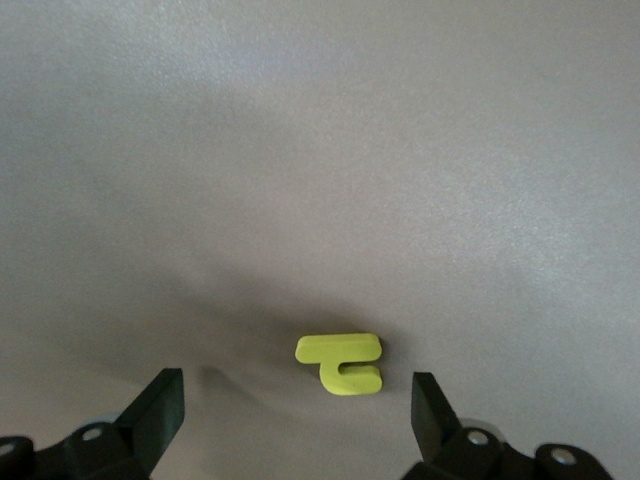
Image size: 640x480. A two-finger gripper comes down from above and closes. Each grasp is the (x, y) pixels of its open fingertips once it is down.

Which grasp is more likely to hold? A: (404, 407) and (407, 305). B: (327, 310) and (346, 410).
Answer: B

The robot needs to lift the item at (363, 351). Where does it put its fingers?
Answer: [[335, 309], [339, 410]]

